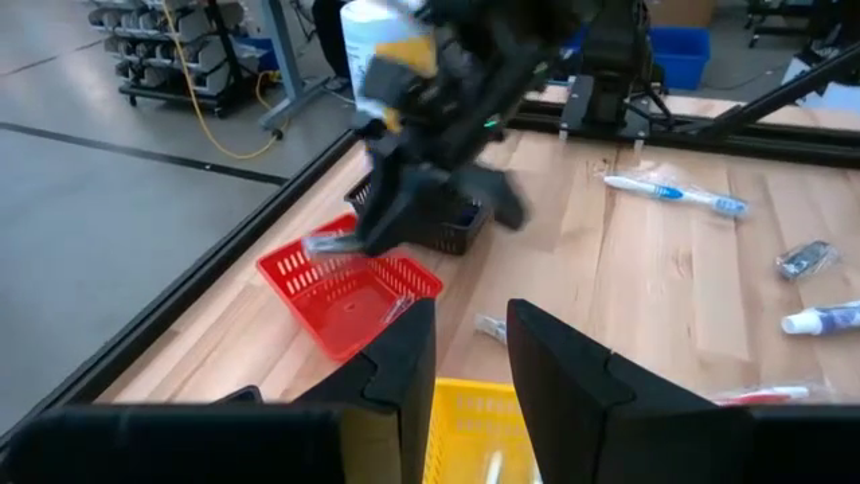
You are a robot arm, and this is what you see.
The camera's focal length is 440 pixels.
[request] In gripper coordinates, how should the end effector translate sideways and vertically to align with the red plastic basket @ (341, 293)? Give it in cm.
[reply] Move 10 centimetres to the left and 14 centimetres down.
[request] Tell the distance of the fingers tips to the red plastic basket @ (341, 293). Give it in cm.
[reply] Around 35 centimetres, I'd say.
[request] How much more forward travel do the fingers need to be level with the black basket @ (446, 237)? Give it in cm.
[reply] 34 centimetres ahead.
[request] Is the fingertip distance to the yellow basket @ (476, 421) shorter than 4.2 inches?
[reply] No
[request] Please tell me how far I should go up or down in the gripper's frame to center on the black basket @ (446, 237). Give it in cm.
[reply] For the arm to point straight at the black basket @ (446, 237), its up/down shift in gripper coordinates is 9 centimetres down.
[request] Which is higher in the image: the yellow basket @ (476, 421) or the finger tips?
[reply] The finger tips are higher in the image.
